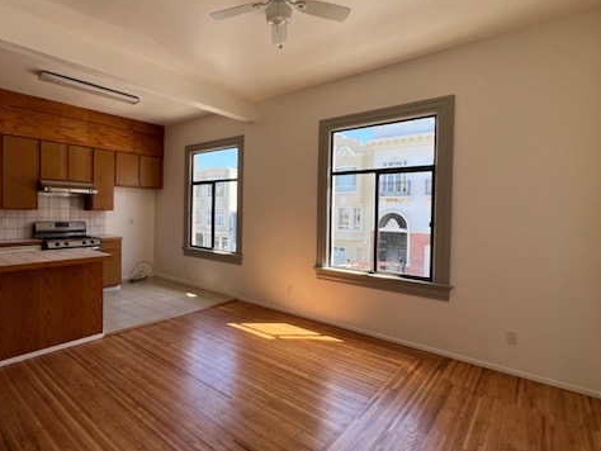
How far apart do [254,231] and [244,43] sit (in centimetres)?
245

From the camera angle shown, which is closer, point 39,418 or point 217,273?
point 39,418

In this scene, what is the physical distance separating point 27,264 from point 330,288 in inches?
119

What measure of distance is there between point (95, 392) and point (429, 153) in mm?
3525

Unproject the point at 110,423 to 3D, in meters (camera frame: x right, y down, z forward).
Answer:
(-1.21, 1.26, 2.03)

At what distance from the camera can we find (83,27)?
2.59m

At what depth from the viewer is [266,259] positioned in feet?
14.9

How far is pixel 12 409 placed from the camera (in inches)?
81.0

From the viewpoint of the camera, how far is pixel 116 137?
5.16 metres

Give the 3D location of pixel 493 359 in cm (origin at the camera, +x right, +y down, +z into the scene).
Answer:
(164, 115, 311)

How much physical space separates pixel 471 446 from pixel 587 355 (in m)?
1.35

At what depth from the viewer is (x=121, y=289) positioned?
5182 mm

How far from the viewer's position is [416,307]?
136 inches

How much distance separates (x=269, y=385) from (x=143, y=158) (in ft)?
15.2

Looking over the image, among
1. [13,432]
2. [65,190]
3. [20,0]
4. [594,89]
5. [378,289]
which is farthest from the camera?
[65,190]

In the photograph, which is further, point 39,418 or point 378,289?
point 378,289

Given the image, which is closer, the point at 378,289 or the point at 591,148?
the point at 591,148

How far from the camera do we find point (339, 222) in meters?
4.00

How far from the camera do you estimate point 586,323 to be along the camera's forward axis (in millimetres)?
2775

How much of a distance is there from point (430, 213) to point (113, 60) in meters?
3.38

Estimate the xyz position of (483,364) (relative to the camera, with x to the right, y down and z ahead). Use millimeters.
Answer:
(1572, 1207, 3148)

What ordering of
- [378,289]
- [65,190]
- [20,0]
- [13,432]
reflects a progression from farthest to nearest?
[65,190], [378,289], [20,0], [13,432]

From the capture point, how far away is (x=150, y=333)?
11.3 feet
